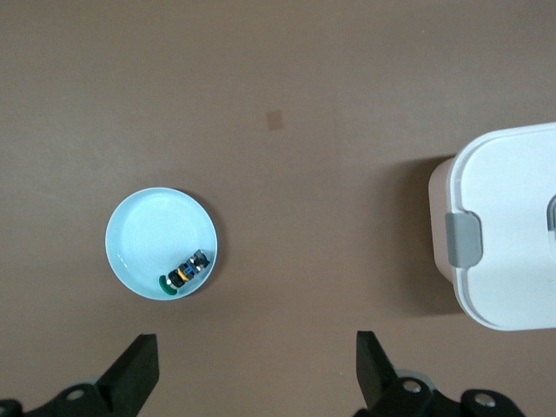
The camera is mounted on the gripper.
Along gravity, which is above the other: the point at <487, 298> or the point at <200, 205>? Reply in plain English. It's the point at <487, 298>.
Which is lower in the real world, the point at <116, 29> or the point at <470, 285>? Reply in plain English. It's the point at <116, 29>.
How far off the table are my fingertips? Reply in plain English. The tips are 0.387 metres up.
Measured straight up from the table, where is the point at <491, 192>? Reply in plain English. It's 0.155 metres up.
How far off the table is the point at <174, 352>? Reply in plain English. Its height is 0.000 metres.
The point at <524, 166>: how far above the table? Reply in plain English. It's 0.154 metres up.
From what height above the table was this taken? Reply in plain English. It's 0.545 metres up.
